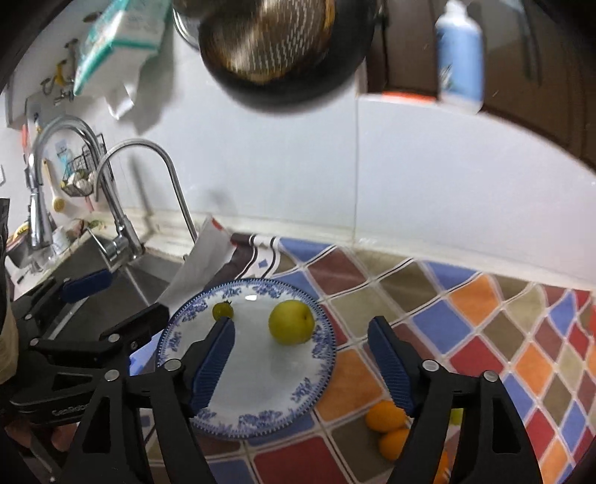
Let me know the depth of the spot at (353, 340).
0.251 metres
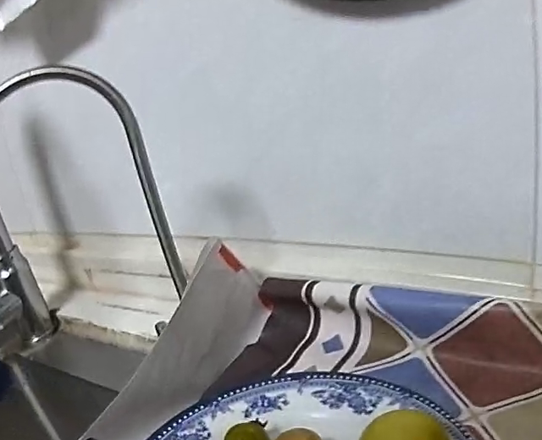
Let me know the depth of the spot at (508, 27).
0.264 metres
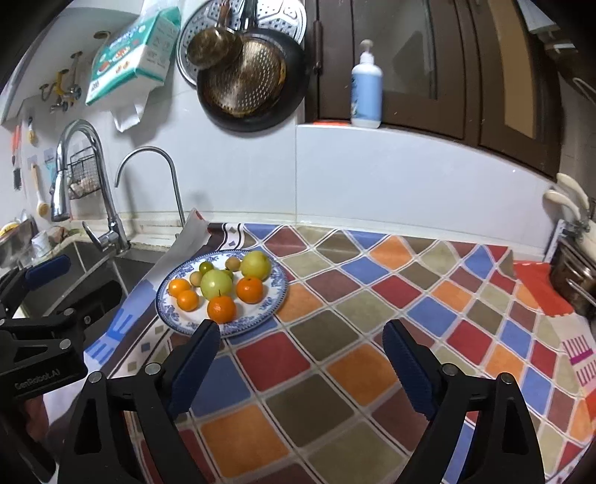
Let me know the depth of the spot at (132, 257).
0.483 metres
